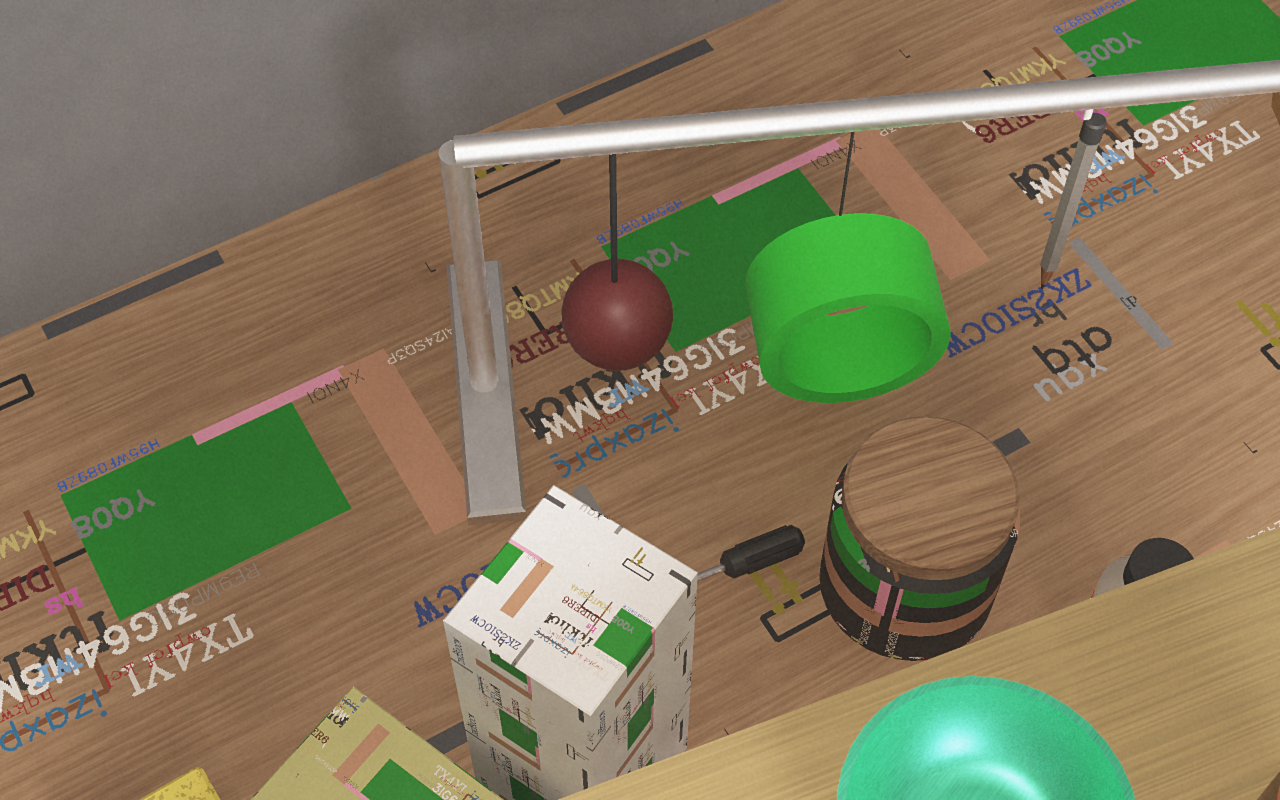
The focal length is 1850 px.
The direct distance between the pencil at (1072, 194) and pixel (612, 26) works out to 313 mm.
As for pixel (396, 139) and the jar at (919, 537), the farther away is pixel (396, 139).
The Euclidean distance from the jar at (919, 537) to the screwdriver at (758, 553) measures 113 mm.
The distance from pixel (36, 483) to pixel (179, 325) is 116 mm.
